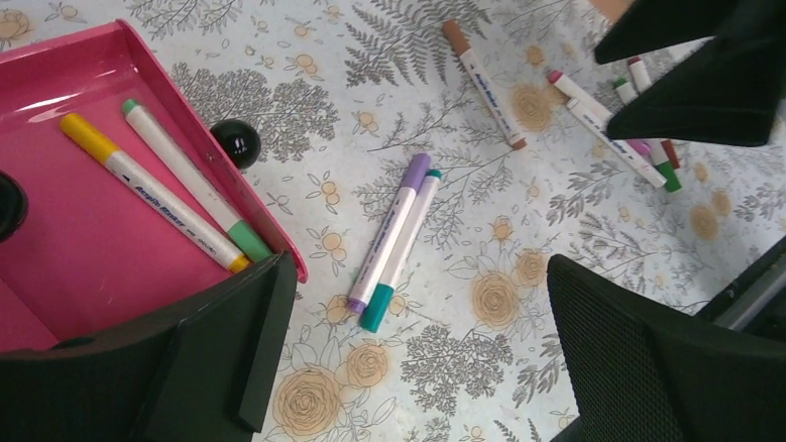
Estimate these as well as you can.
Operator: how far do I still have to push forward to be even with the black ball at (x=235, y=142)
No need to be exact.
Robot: 10cm.
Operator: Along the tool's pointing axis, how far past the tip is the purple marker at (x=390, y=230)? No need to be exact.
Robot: 9cm.
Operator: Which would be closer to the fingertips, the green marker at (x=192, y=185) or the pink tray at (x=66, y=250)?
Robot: The green marker.
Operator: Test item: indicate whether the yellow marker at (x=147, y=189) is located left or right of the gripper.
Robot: Left.
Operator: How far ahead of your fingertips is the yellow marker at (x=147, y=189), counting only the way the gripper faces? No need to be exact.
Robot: 8cm.
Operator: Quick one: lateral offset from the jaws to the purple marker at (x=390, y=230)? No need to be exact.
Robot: Left: 2cm.
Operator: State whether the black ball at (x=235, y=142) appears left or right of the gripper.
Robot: Left.
